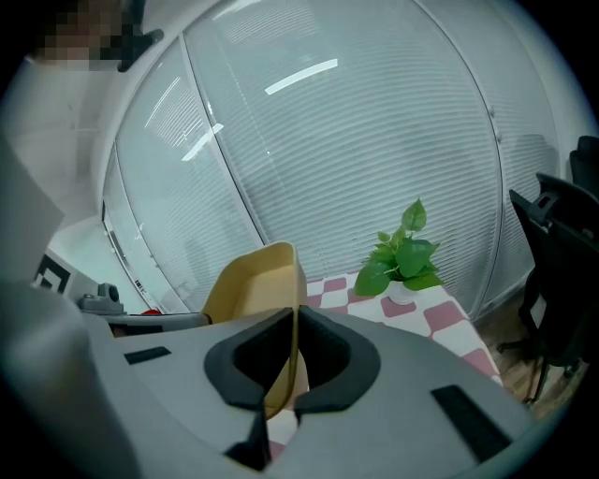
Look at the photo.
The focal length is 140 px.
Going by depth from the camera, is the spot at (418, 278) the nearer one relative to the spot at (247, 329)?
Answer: Nope
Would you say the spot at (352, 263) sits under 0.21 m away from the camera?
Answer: Nope
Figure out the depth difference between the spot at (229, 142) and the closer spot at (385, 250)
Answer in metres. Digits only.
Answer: 0.150
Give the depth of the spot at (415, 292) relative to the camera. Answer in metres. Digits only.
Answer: 0.252
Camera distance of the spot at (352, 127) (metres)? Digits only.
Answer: 0.351
